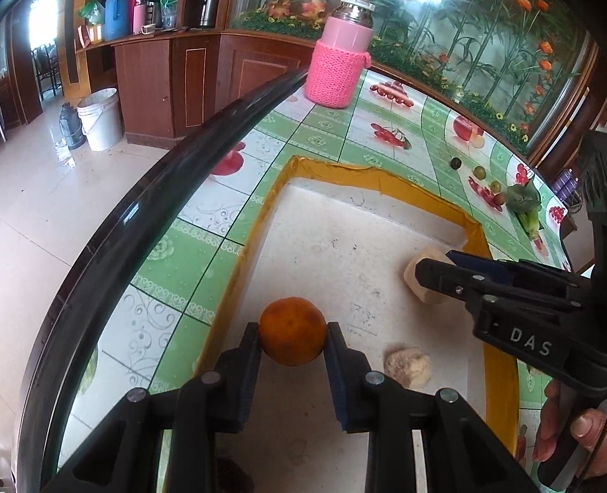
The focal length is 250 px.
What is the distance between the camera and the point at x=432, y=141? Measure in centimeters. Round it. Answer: Estimated at 39 centimeters.
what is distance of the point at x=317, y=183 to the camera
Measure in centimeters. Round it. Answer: Maybe 21 centimeters.
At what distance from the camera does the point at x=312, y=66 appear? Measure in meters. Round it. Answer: It's roughly 0.30 meters from the lens.
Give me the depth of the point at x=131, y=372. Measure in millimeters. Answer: Roughly 102 millimeters from the viewpoint.
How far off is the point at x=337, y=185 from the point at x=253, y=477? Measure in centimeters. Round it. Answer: approx 21 centimeters
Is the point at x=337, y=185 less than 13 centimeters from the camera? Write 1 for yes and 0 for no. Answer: 0
